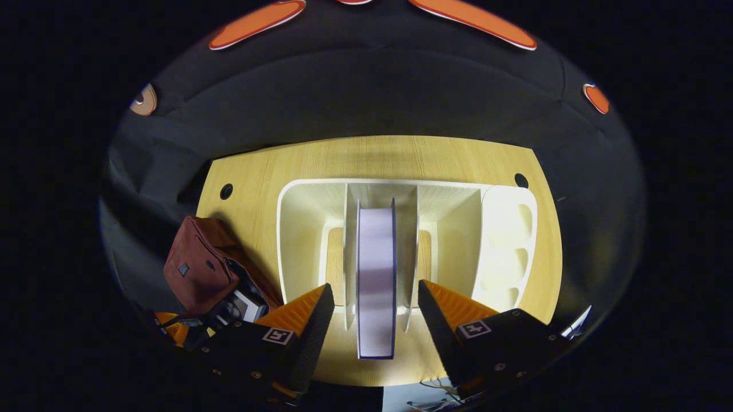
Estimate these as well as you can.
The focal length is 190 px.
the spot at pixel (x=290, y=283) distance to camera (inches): 9.2
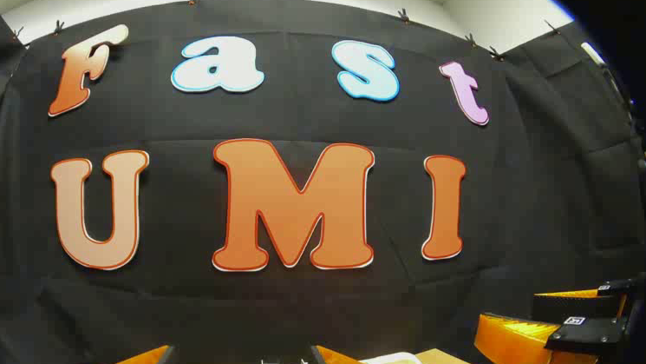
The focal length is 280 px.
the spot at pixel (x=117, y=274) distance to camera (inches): 18.2
